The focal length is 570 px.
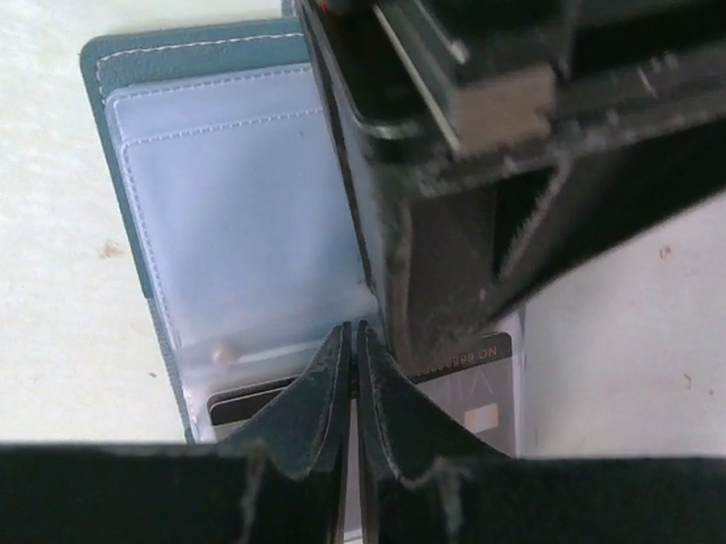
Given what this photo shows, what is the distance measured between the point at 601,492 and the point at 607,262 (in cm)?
15.6

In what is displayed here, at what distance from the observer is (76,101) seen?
0.119m

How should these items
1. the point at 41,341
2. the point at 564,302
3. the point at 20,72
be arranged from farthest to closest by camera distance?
1. the point at 564,302
2. the point at 41,341
3. the point at 20,72

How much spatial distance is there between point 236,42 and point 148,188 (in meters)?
0.038

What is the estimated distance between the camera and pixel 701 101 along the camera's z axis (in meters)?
0.063

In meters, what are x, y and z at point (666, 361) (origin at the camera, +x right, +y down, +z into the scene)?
(0.107, 0.032, 0.199)

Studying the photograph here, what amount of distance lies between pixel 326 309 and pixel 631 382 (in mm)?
121

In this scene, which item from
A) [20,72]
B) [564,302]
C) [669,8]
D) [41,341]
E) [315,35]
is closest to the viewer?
[669,8]

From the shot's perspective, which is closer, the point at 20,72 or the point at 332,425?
the point at 332,425

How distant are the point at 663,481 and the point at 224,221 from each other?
0.114 m

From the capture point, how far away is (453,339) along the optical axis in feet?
0.397

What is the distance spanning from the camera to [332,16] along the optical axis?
2.81 inches

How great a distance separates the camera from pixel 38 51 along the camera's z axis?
0.114 metres

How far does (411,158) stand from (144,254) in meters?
0.092

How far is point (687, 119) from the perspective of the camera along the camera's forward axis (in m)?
0.065

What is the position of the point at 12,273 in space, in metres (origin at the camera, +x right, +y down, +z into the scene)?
(-0.082, 0.000, 0.130)

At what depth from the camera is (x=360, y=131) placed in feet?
0.203

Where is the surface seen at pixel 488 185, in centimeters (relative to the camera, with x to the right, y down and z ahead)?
(1.9, -1.3, 8.7)

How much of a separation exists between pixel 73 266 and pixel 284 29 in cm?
7.4

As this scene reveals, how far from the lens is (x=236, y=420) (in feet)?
0.487

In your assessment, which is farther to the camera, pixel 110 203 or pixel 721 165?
pixel 110 203

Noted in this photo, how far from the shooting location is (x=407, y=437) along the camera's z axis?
0.256 ft

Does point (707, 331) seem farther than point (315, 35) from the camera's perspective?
Yes
